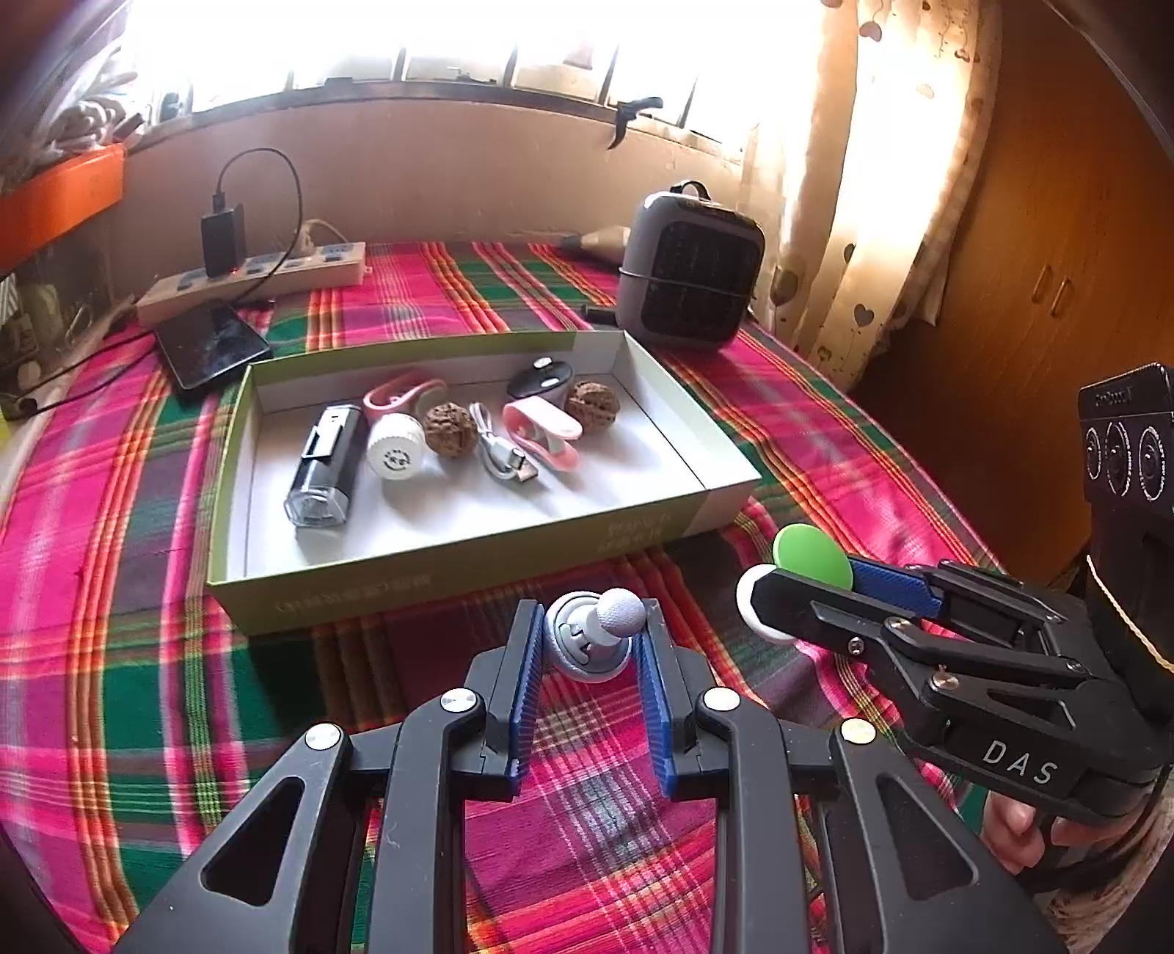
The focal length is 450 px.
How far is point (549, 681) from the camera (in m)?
0.16
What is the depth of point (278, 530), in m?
0.17
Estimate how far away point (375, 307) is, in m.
0.32
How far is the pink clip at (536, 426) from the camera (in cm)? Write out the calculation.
True size ≈ 4.7 cm
Opposite edges: (505, 405), (577, 453)
Size in the image = sqrt((577 - 505)^2 + (453 - 405)^2) = 87 px
Depth = focal length * true size / size in the image = 450 * 4.7 / 87 = 24.3 cm
